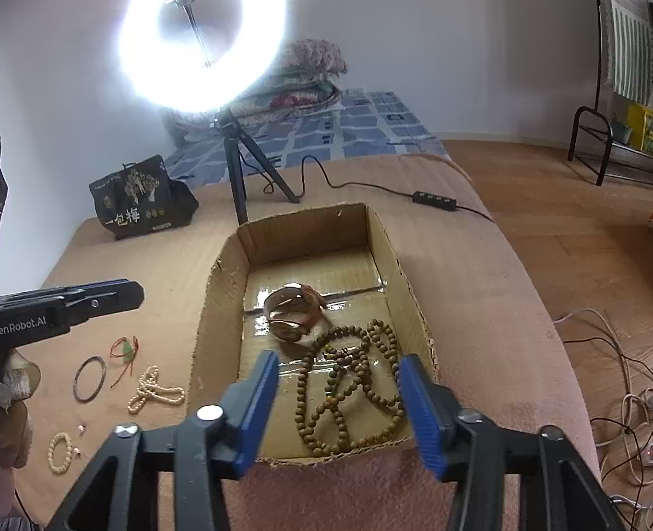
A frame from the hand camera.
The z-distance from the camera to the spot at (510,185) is 43.0 inches.
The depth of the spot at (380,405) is 8.4 inches.
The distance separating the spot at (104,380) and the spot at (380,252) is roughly 14.7 inches.
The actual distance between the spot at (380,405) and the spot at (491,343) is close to 5.0 inches.
